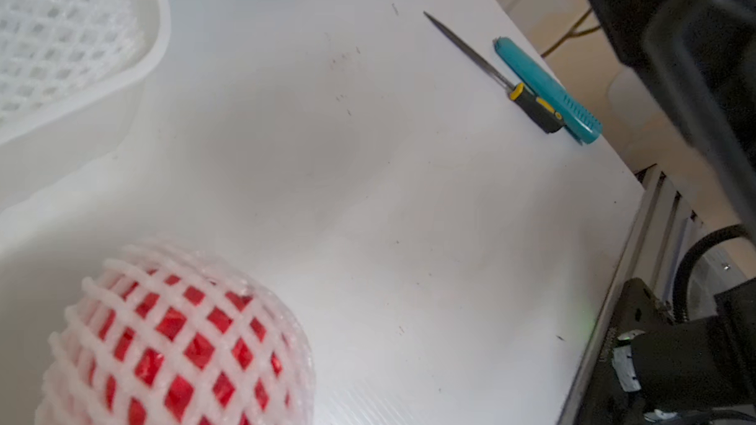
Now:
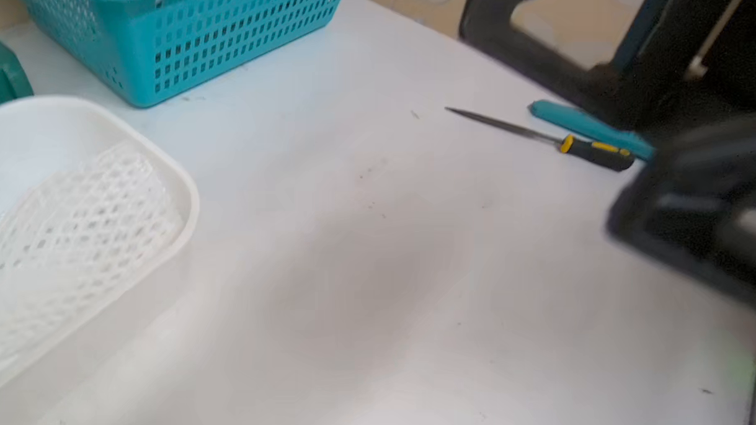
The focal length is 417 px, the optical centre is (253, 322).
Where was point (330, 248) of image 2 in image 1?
[292, 132]
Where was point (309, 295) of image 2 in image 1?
[265, 178]
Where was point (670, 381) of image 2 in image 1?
[539, 325]
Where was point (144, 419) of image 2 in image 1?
[70, 275]
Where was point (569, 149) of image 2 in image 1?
[516, 97]
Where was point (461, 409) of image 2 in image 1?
[385, 321]
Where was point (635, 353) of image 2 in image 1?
[521, 297]
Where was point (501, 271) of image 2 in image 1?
[440, 200]
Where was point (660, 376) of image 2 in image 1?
[533, 320]
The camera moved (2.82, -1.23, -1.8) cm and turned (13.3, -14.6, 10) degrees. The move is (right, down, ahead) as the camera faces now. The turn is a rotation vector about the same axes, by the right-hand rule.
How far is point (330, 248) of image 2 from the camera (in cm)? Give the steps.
Match in image 1: (292, 132)
Lens distortion: small, but non-square pixels can throw off triangulation
Depth by eye ≈ 31.4 cm
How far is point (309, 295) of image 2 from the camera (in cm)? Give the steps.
Match in image 1: (265, 178)
Lens distortion: small, but non-square pixels can throw off triangulation
Depth by eye ≈ 29.1 cm
